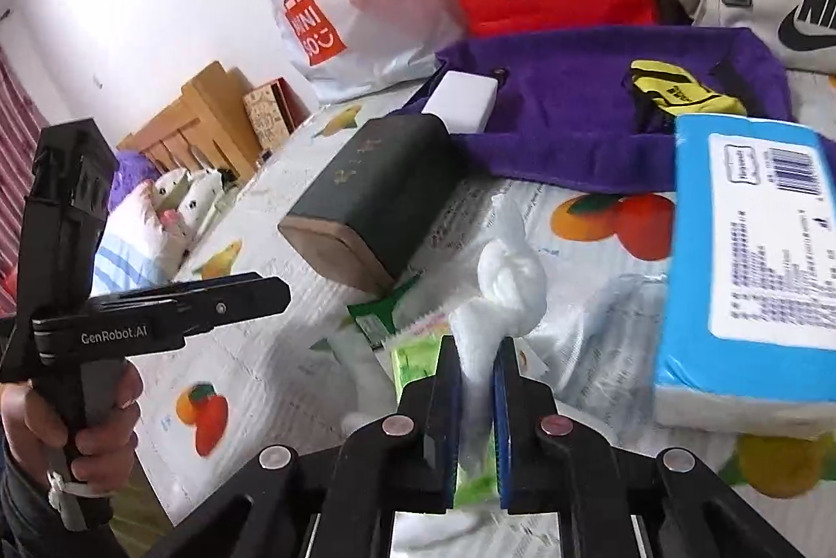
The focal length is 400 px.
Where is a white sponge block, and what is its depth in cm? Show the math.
Location: (463, 98)
Edge pixels: (429, 98), (492, 109)
Apparent size = sqrt((492 - 429)**2 + (109 - 98)**2) = 64 px
True size ~ 5.5 cm
Depth = focal length * true size / apparent size = 400 * 5.5 / 64 = 34.4 cm
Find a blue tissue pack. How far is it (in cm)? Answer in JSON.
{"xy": [759, 350], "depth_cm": 10.7}
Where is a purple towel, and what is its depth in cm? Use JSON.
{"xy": [563, 121], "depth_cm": 31.8}
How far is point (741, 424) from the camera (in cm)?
12.1
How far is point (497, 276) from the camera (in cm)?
13.3
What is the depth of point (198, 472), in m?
0.204
